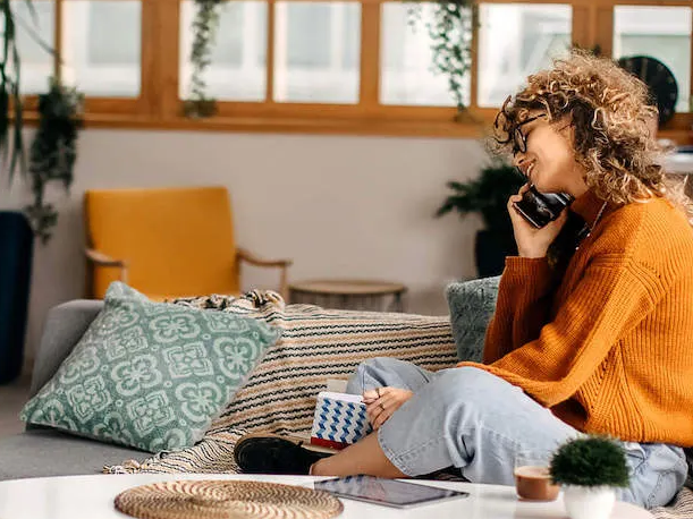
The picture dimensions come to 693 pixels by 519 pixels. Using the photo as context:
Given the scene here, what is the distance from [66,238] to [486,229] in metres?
1.75

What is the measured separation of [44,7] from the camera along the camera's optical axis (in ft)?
24.1

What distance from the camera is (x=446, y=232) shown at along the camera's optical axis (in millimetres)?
7015

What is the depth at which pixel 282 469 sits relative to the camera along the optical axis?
11.2ft

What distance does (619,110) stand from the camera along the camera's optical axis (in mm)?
3438

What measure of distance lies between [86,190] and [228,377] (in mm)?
3280

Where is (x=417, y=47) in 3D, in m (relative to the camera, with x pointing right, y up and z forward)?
(0.29, 0.85, 7.09)

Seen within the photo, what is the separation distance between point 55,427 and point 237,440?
438 millimetres

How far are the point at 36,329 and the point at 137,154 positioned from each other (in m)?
0.88

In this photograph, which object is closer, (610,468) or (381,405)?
(610,468)

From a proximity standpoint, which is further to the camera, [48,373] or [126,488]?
[48,373]

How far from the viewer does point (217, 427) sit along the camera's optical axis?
12.9ft

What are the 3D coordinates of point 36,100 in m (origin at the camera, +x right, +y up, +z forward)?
(-1.29, 0.66, 7.27)

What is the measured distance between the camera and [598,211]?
347 cm

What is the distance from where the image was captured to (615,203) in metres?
3.40

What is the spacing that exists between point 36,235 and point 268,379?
3.45m

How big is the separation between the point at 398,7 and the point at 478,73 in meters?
0.42

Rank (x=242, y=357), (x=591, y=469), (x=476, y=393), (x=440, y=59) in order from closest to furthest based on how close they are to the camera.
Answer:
1. (x=591, y=469)
2. (x=476, y=393)
3. (x=242, y=357)
4. (x=440, y=59)

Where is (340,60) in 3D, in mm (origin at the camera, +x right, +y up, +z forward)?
(-24, 812, 7187)

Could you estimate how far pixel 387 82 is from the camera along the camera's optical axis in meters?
7.16

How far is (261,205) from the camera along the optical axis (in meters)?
7.15

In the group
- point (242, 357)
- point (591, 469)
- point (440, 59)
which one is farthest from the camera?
point (440, 59)

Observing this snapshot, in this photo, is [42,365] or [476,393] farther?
[42,365]
